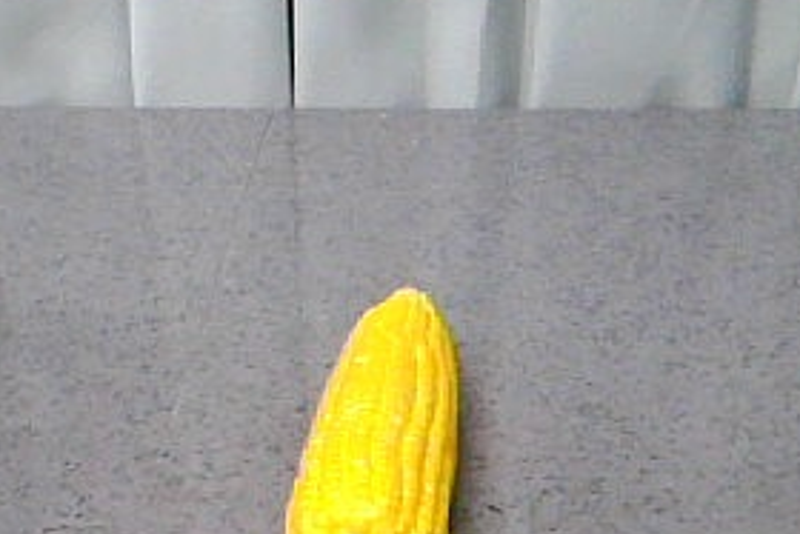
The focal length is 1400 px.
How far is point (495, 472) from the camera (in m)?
0.504
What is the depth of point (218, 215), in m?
0.684
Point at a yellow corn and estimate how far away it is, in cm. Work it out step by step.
Location: (372, 492)
Edge pixels: (308, 448), (456, 463)
Size in the image = √((456 - 308)² + (463 - 448)²) = 149 px
True size ≈ 4.9 cm
Depth = focal length · true size / size in the image = 1400 · 4.9 / 149 = 46.0 cm
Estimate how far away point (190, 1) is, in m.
0.761
